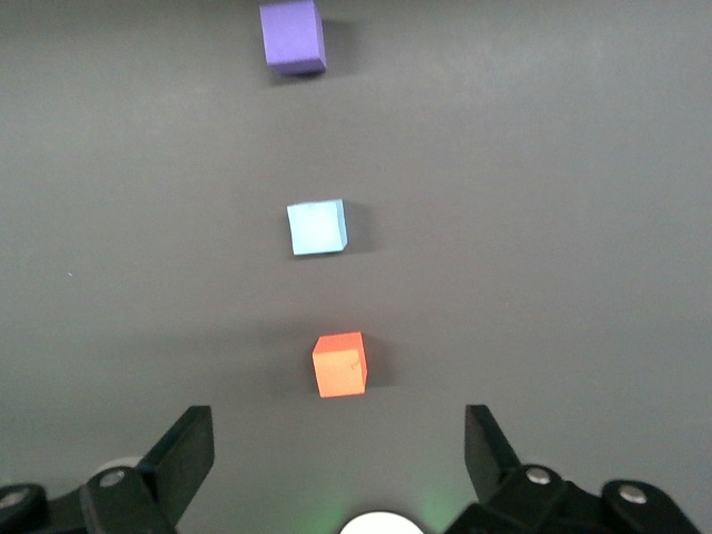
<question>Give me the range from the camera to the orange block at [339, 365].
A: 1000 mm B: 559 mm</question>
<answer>B</answer>
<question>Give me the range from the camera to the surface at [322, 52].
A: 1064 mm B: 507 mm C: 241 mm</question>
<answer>B</answer>
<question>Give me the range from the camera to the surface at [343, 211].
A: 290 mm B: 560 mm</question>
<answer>B</answer>
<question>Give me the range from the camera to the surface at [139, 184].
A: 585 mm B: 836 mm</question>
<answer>A</answer>
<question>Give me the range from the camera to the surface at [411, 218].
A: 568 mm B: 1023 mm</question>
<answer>A</answer>
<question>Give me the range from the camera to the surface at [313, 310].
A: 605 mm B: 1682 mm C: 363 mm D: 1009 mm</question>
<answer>A</answer>
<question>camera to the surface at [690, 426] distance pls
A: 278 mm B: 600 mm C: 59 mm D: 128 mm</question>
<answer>B</answer>
